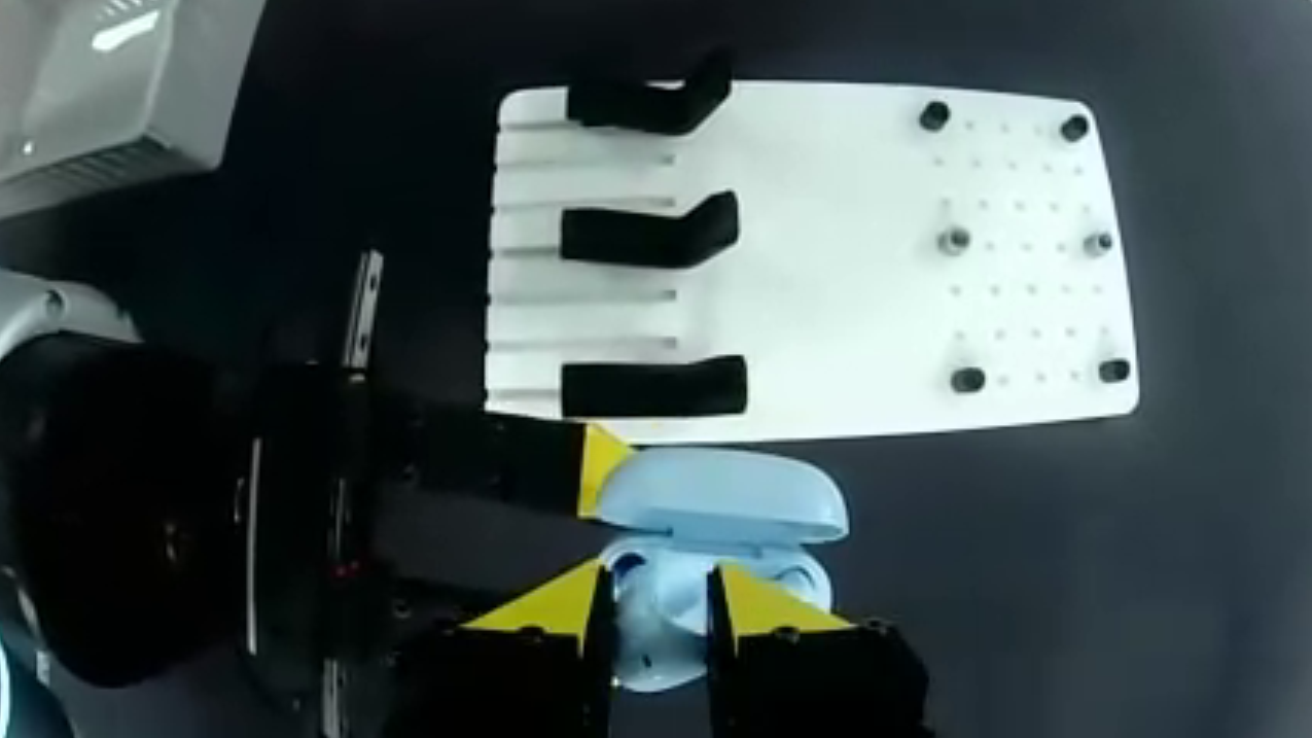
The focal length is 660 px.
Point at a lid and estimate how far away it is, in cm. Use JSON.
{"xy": [720, 495], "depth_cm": 11.6}
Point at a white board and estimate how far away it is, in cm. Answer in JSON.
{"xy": [853, 316], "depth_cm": 26.5}
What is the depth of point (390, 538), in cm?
25.5
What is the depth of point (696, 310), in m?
0.265
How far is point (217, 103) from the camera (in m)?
0.277
